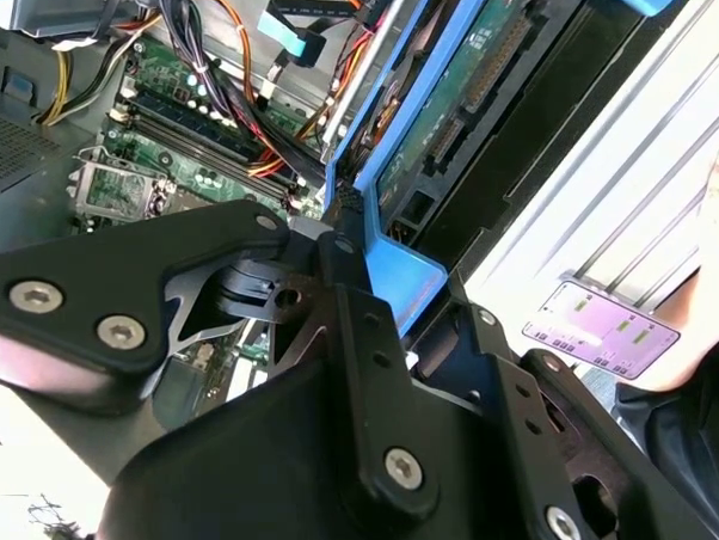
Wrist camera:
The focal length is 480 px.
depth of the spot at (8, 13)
0.205 m
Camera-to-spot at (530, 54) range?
0.112 m
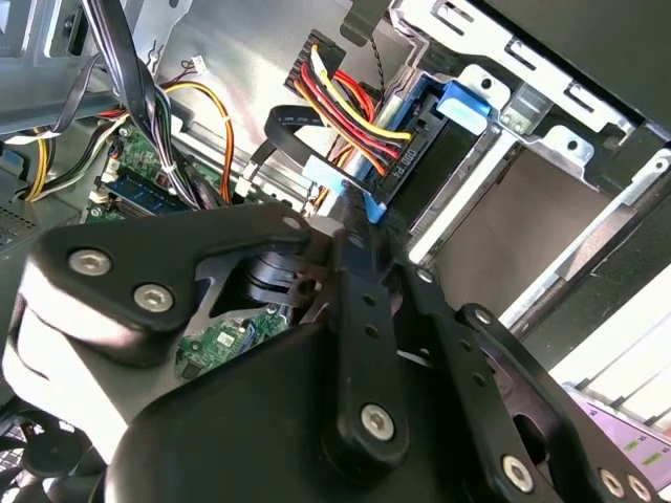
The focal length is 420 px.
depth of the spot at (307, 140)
0.298 m
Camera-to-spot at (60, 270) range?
0.067 m
